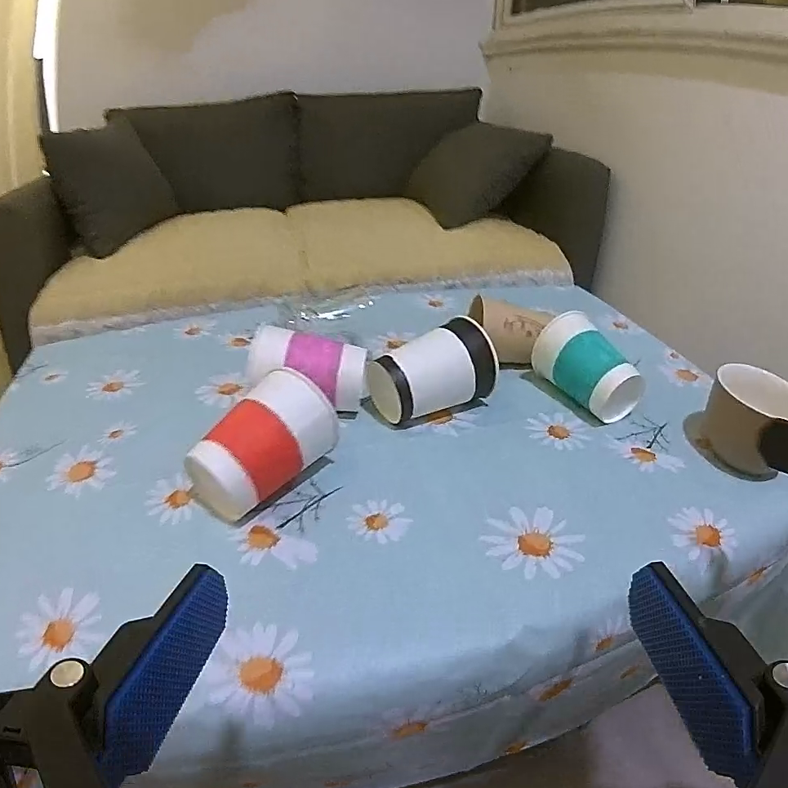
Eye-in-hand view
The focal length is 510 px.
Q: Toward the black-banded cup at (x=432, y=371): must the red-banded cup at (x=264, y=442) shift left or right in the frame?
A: Right
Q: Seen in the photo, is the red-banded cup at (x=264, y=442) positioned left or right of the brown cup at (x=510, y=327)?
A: Left
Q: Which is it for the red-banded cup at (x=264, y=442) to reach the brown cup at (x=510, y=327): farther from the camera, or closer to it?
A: Farther
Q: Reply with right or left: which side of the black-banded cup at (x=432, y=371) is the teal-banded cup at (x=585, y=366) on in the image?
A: Right
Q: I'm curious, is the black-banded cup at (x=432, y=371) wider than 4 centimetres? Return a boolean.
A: True
